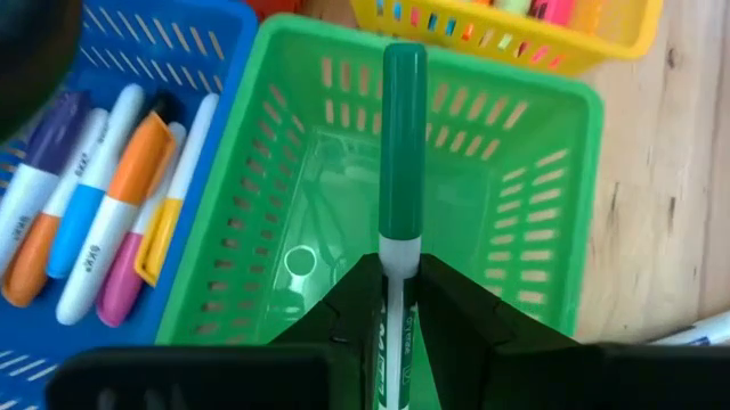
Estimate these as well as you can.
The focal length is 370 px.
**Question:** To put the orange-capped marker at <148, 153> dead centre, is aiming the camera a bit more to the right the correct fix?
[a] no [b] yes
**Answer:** a

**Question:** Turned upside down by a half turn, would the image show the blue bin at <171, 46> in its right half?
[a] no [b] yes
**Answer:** b

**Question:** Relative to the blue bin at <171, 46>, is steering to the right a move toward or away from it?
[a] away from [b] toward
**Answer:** a

